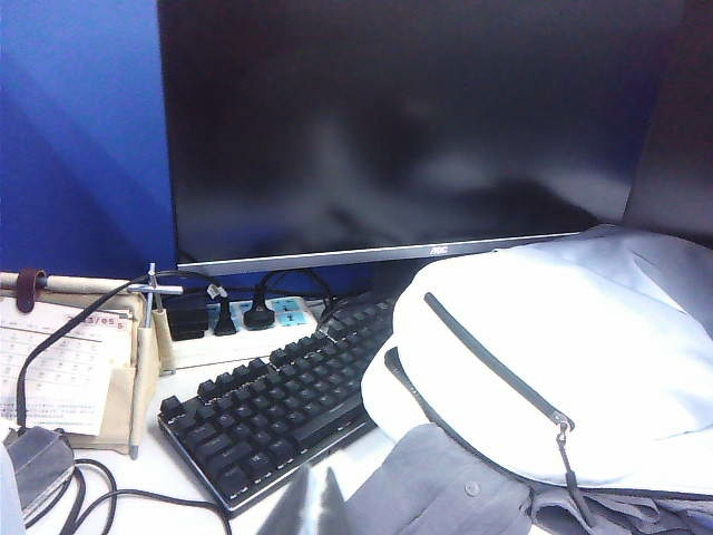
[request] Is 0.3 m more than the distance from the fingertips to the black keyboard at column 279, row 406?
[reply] Nope.
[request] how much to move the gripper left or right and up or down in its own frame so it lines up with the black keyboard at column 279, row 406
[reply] Left: 0.081 m and down: 0.287 m.
